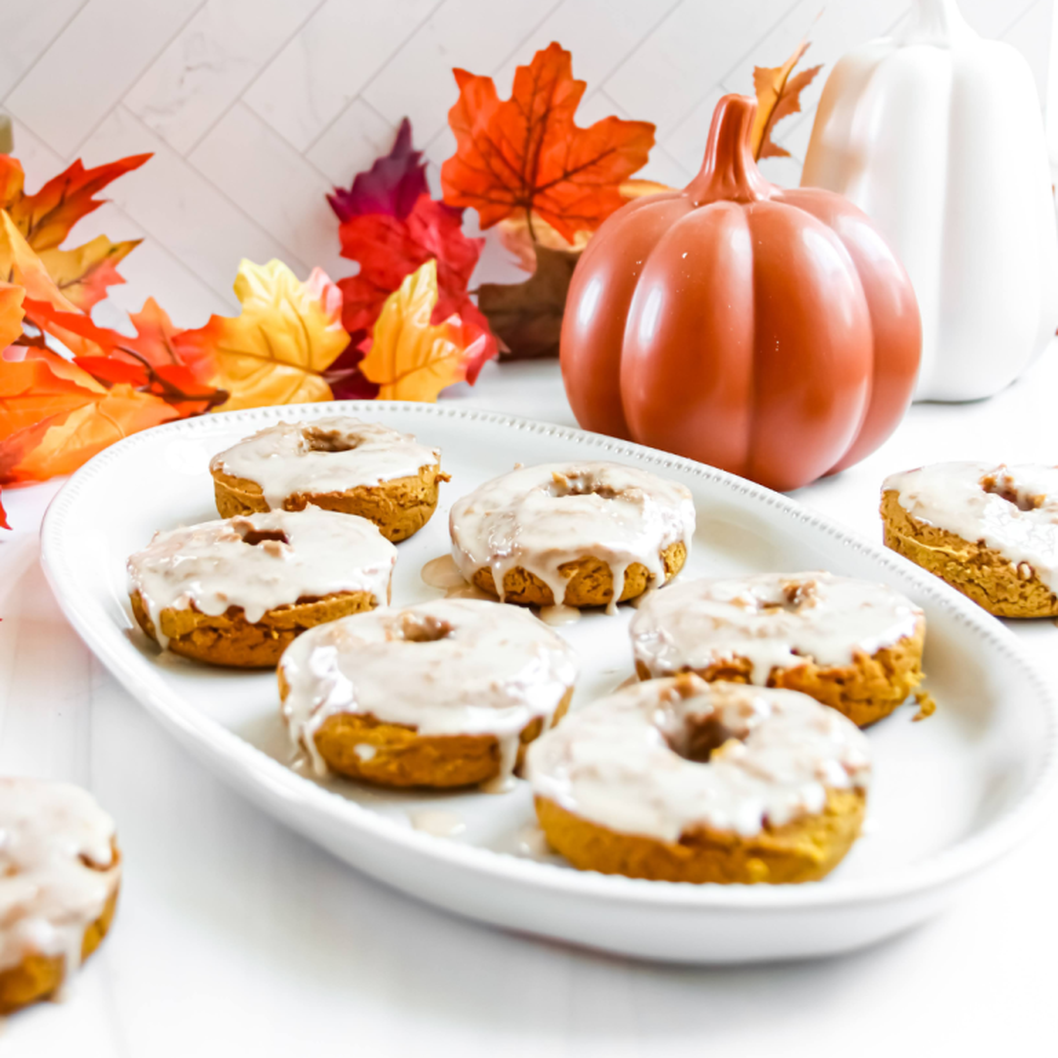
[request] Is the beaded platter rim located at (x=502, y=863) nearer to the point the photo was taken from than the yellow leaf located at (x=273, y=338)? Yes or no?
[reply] yes
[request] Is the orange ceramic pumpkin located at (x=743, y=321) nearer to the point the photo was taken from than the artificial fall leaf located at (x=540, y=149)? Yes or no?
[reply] yes
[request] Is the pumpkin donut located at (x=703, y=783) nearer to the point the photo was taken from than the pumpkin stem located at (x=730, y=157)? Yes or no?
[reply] yes
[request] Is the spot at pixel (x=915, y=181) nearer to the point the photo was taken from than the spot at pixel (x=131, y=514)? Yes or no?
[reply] no
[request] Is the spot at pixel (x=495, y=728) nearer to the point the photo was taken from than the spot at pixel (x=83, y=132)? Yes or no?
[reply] yes
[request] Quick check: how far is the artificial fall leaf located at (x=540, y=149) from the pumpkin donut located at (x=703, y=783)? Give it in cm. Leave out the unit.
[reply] 38.5
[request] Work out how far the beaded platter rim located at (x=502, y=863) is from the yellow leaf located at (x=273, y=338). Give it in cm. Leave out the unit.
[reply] 32.8
